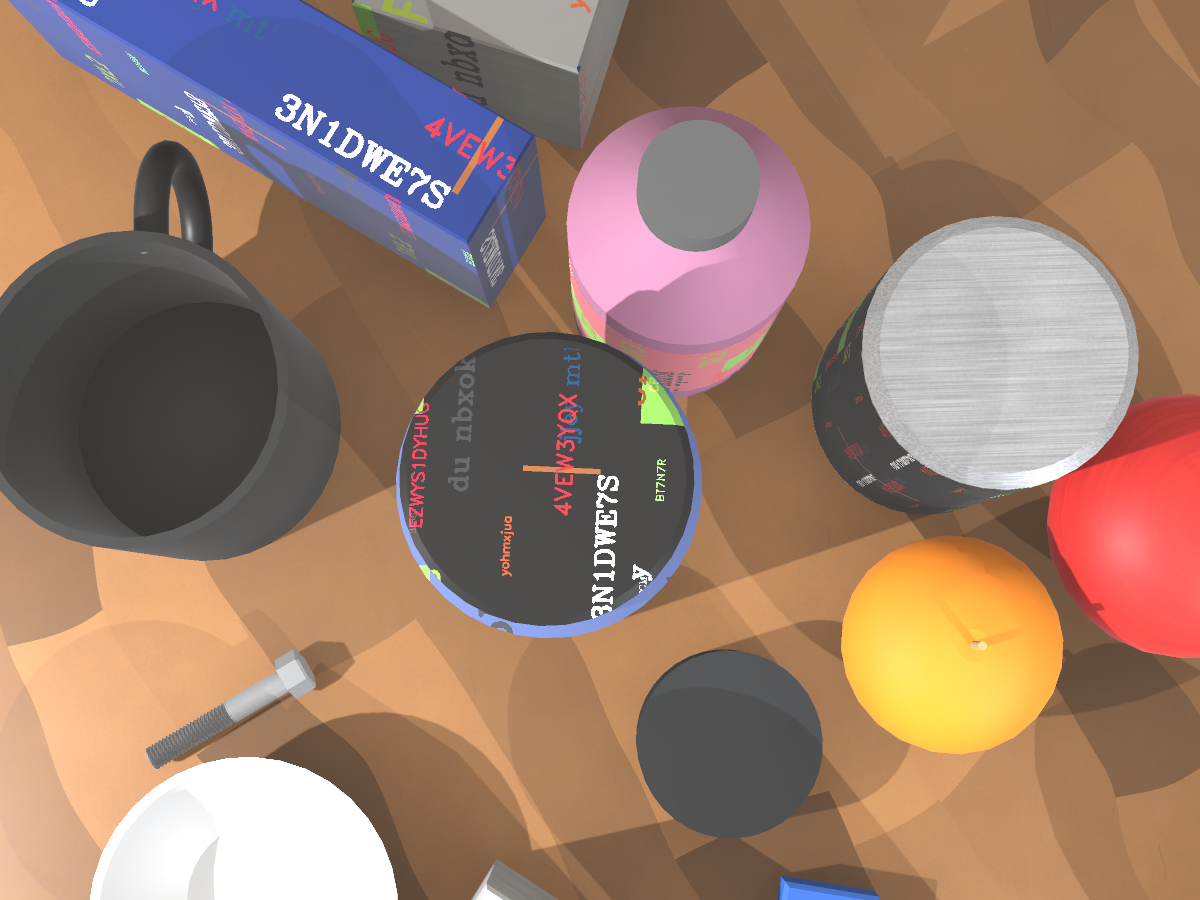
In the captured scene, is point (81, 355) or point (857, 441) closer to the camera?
point (857, 441)

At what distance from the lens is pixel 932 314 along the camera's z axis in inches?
16.58

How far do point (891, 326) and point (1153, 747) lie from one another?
19.2cm

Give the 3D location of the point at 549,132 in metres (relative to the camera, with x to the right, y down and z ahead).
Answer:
(-0.017, -0.106, 0.528)

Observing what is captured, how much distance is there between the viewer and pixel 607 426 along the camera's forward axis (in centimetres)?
37.4

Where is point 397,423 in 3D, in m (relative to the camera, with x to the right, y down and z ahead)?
(-0.068, -0.009, 0.529)

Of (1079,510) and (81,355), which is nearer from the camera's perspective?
(1079,510)

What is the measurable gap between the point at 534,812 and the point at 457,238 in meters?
0.192

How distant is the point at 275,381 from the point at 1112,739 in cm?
29.9

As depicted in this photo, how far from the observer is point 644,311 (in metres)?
0.422

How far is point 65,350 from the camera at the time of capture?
0.496 m

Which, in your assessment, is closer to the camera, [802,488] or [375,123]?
[375,123]

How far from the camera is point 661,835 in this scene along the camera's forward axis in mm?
514

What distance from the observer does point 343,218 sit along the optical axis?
0.526 metres

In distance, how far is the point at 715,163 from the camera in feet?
1.272

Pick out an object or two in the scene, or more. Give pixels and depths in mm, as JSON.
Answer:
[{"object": "jar", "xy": [548, 485], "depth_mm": 373}, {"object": "cap", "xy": [729, 743], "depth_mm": 496}]

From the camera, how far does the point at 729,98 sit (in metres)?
0.541

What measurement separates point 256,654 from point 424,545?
0.563 feet
